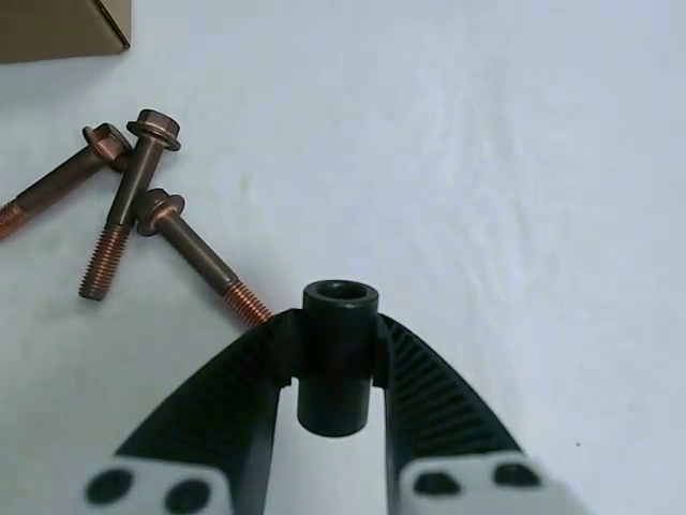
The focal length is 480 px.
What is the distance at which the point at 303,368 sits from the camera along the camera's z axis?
0.129 m

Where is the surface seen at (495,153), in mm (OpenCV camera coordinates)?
(58, -42, 198)

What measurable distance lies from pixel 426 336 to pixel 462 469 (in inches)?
4.12

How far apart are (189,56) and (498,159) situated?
0.139 m

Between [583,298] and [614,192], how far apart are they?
4.6cm

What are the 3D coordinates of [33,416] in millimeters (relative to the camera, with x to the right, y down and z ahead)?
(-117, 58, 176)

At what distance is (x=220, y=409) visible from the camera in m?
0.094

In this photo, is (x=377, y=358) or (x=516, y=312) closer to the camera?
(x=377, y=358)

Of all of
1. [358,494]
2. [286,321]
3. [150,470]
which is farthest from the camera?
[358,494]

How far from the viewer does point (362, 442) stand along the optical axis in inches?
6.83

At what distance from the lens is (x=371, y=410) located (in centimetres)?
17.6

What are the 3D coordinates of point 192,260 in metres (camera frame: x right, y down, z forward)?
(-0.060, 0.001, 0.180)

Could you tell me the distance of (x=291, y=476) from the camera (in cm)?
17.1

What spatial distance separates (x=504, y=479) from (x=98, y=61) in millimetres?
223

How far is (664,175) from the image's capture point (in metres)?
0.195

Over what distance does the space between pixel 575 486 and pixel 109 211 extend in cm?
19.6

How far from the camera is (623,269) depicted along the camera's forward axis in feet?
0.613

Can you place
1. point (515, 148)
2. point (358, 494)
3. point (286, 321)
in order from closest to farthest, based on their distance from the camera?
point (286, 321)
point (358, 494)
point (515, 148)

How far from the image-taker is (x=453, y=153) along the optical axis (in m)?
0.198

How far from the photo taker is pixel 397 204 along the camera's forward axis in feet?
0.635

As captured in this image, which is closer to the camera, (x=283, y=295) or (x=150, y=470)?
(x=150, y=470)

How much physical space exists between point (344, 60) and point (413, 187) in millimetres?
64

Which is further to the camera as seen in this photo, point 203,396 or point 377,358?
point 377,358
